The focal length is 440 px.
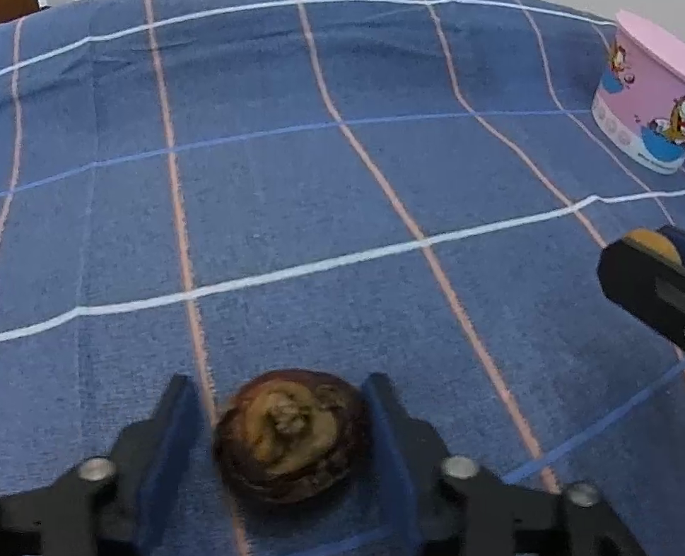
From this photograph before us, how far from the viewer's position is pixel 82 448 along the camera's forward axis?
10.3cm

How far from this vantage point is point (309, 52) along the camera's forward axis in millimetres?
226

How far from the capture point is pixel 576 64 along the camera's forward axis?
0.913 ft

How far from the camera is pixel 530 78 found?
269 mm

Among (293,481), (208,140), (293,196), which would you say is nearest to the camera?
(293,481)

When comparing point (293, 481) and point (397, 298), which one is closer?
point (293, 481)

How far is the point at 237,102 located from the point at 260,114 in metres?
0.01

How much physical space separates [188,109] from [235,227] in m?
0.09

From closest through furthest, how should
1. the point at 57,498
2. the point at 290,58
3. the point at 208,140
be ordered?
the point at 57,498
the point at 208,140
the point at 290,58

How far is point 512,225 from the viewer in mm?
180

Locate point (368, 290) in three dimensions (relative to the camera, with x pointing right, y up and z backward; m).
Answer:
(0.009, -0.004, -0.152)

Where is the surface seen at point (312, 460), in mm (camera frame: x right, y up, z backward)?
(-6, -43, -94)

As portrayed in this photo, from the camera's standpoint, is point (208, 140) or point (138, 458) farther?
point (208, 140)

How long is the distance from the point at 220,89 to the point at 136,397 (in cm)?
17.1

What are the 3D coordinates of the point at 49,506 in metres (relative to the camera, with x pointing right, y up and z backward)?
(-0.049, -0.041, -0.055)

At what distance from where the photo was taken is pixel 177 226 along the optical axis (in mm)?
162

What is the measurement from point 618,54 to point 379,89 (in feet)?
0.58

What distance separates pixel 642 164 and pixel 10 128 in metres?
0.40

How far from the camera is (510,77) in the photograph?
0.866ft

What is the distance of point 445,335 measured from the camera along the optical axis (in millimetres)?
143

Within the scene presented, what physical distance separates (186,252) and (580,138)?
0.822ft

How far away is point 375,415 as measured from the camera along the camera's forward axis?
0.10 metres
